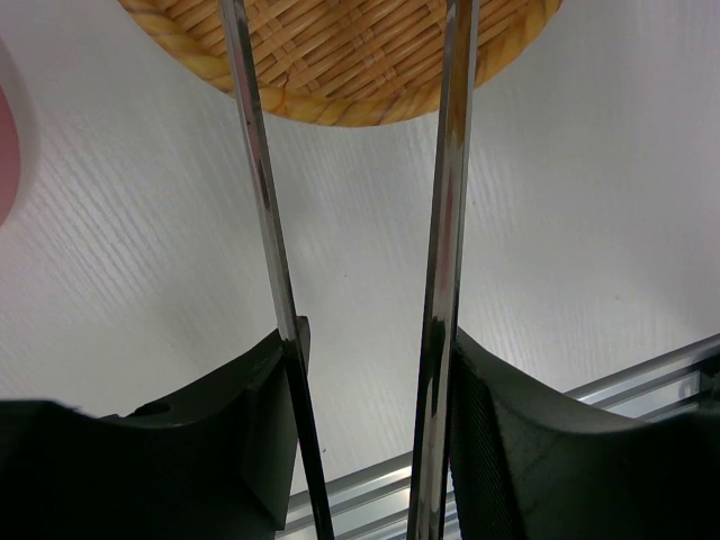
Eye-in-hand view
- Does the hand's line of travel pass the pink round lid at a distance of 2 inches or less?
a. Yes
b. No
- b
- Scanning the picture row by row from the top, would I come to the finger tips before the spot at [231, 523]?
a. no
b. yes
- b
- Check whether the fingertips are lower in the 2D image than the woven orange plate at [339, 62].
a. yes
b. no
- a
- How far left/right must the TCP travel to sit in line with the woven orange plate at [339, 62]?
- left by 0.4 inches
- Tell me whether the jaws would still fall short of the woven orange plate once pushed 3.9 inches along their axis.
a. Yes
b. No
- b
